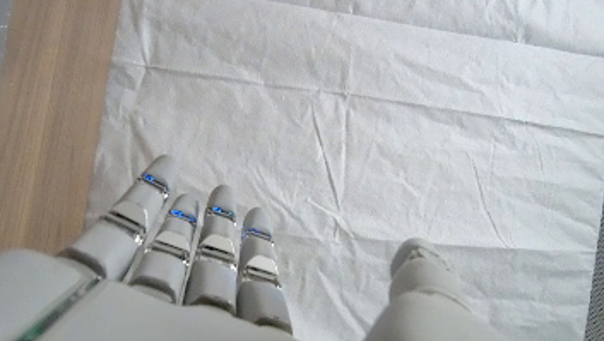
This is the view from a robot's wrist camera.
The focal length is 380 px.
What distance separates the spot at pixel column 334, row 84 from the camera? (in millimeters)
593
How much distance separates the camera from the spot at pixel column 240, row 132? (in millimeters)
549
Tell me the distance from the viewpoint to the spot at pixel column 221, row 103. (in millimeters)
549
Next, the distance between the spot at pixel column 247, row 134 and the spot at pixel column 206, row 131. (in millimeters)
59
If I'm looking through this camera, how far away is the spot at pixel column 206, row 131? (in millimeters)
538
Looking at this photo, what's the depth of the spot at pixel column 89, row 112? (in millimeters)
456
